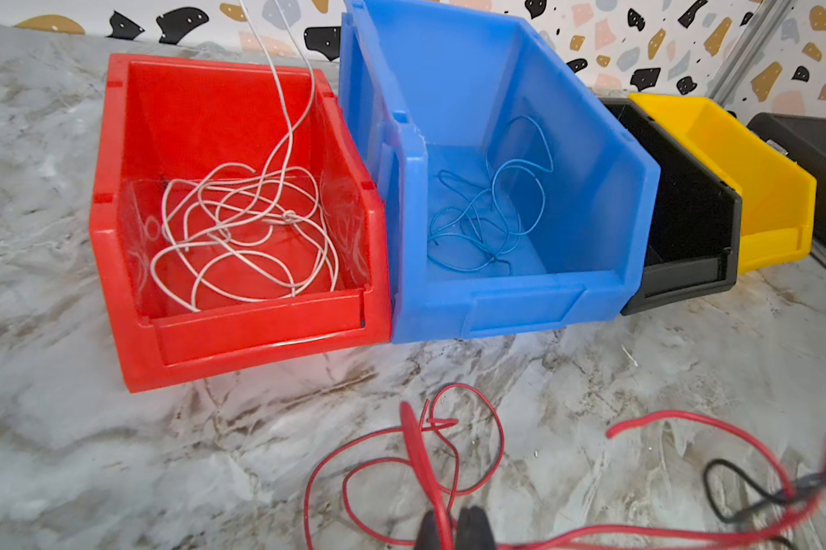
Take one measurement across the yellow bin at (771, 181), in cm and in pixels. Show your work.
Actual size ~ 18.2 cm
Edge pixels: (697, 97), (798, 260)
Apparent size = sqrt((798 - 697)**2 + (260 - 97)**2) = 192 px
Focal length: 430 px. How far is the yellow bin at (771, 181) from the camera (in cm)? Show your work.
Distance from the camera = focal length * actual size / apparent size = 430 * 18.2 / 192 = 40.8 cm
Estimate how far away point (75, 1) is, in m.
0.385
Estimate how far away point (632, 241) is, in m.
0.256
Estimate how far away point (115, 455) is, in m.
0.189
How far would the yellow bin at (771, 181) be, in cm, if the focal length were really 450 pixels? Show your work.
Distance from the camera = focal length * actual size / apparent size = 450 * 18.2 / 192 = 42.7 cm
